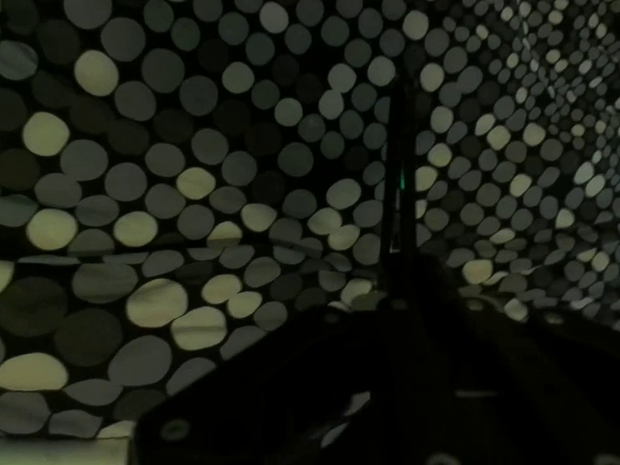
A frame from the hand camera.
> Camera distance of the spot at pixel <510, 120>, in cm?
42.9 cm.
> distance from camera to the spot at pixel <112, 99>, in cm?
33.5 cm.
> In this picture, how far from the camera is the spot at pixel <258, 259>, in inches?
15.6 in.
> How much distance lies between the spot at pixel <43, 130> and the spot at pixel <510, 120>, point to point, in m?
0.380 m.
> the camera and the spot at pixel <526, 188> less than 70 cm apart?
Yes.
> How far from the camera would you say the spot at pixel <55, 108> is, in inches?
12.9 in.
